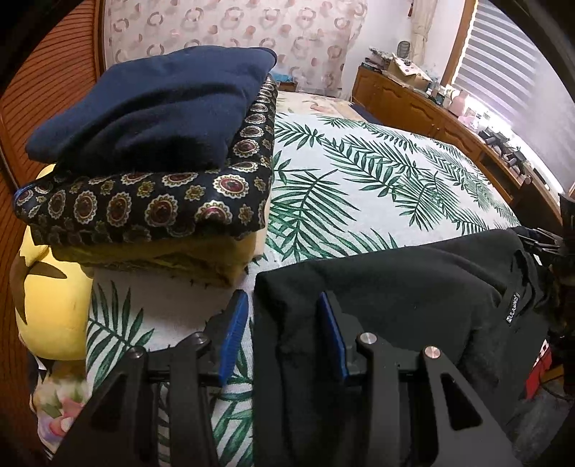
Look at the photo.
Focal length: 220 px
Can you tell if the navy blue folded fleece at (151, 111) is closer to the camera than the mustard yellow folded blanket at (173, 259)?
Yep.
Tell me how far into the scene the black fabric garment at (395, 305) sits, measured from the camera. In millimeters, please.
126mm.
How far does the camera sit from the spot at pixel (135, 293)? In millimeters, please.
109mm.
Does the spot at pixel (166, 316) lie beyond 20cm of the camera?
Nope.
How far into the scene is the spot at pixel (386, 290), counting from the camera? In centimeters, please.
13.2cm.
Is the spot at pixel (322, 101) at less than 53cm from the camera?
Nope.
